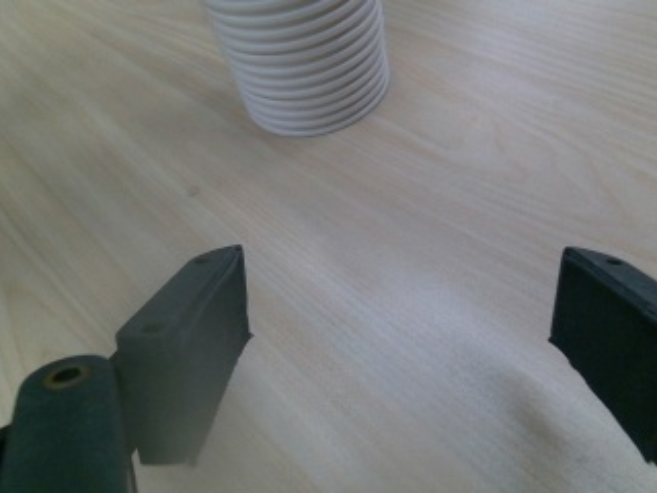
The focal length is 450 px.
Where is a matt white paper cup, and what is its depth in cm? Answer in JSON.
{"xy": [302, 46], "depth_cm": 16.7}
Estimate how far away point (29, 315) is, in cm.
17.2
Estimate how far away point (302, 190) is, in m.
0.185
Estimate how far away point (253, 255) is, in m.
0.170
